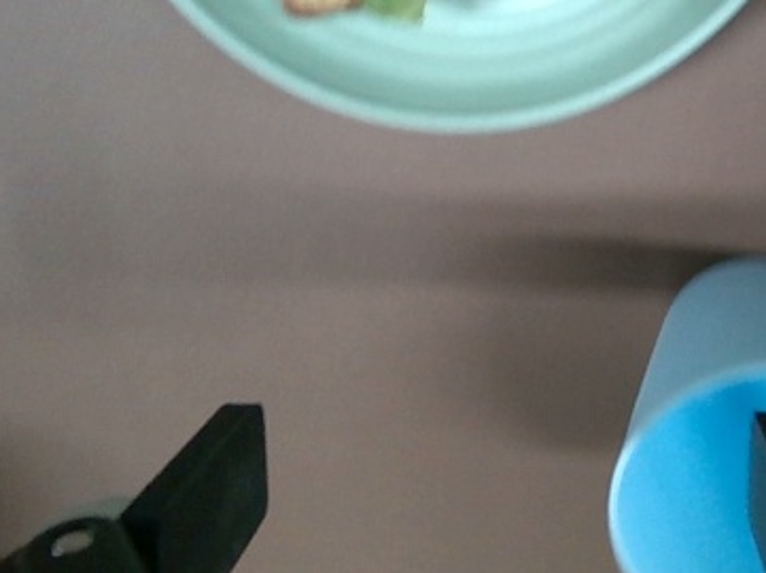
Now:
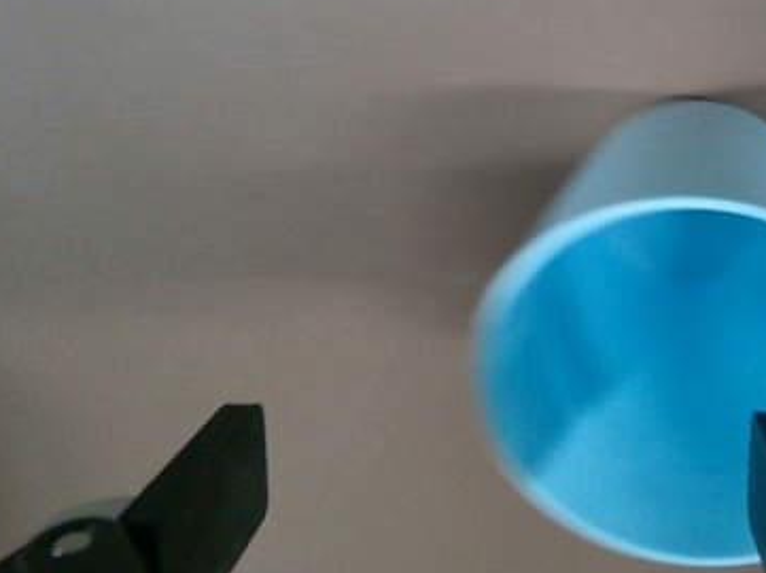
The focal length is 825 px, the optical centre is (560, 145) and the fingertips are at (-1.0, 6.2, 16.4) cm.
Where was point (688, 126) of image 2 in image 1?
[757, 277]
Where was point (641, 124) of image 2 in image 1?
[720, 274]
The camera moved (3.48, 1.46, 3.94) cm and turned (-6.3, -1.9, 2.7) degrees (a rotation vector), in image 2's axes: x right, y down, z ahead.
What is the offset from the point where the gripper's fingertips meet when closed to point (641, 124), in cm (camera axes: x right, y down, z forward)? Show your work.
Same point in image 1: (720, 274)
Lens distortion: small
Without the rotation = (720, 274) rotated by (6.3, 1.9, -2.7) degrees = (751, 175)
Shift in x = 751 − 641 = 110 px
Pixels from centre = 751 − 560 = 191 px
Depth = (focal length × move right − pixels from centre × move ahead) ÷ shift = (825 × 3.48 − 191 × 3.94) ÷ 110 = (2871 − 752.54) ÷ 110 = 2118.46 ÷ 110 = 19.3 cm
Right of the camera = (x − centre x) × depth ÷ focal length = (641 − 560) × 19.3 ÷ 825 = 1.9 cm
Down from the camera = (y − centre y) × depth ÷ focal length = (124 − 145) × 19.3 ÷ 825 = -0.5 cm
Offset = (right, down, depth) − fingertips = (1.9, -0.5, 19.3) − (-1.0, 6.2, 16.4) = (2.9, -6.7, 2.9) cm
Between the fingers? no
